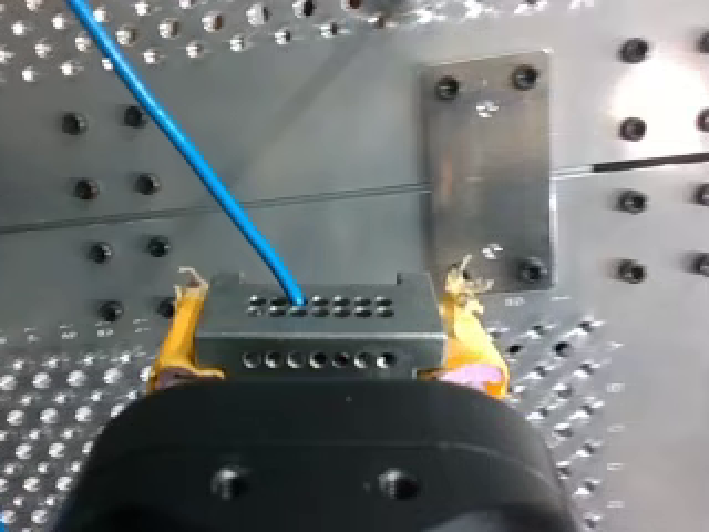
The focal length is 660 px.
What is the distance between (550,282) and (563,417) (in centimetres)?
6.8

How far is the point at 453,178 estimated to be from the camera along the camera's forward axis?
290 mm

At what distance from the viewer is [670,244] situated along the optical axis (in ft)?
0.957

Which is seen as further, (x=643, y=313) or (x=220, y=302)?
(x=643, y=313)

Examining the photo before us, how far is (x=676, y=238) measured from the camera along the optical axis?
0.291 meters

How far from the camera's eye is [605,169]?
0.288m

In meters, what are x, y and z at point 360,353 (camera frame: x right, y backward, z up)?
(0.001, -0.113, -0.015)

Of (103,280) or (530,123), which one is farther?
(103,280)

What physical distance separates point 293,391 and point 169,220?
0.800 ft

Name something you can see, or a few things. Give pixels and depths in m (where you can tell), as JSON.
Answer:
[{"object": "grey connector block", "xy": [315, 318], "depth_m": 0.117}, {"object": "blue cable", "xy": [182, 138]}]

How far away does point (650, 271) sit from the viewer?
29.5 cm

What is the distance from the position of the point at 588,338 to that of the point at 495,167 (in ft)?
0.292

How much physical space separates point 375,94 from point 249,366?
19.8 cm

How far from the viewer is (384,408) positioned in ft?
0.271

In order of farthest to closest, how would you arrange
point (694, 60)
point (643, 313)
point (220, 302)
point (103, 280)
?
point (103, 280), point (643, 313), point (694, 60), point (220, 302)

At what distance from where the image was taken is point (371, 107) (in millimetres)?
290

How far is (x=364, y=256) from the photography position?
0.307m

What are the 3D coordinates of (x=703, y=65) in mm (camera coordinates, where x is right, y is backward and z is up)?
(138, -273, 79)
